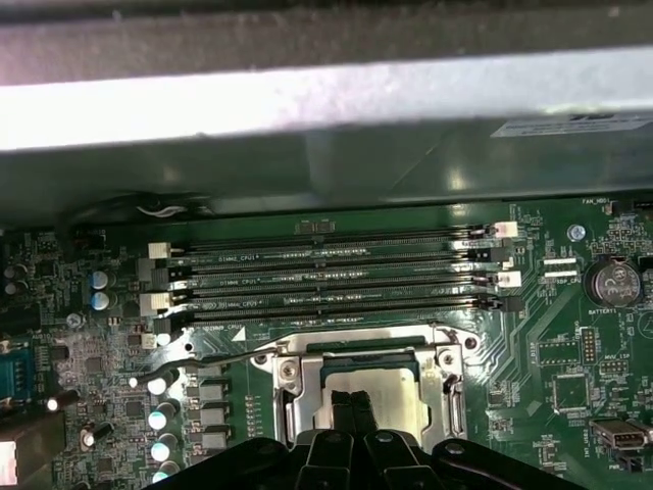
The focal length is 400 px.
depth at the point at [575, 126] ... 7.9 cm
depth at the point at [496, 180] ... 14.0 cm
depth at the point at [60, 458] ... 17.8 cm
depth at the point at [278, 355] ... 17.7 cm
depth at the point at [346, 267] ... 18.0 cm
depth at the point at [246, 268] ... 17.9 cm
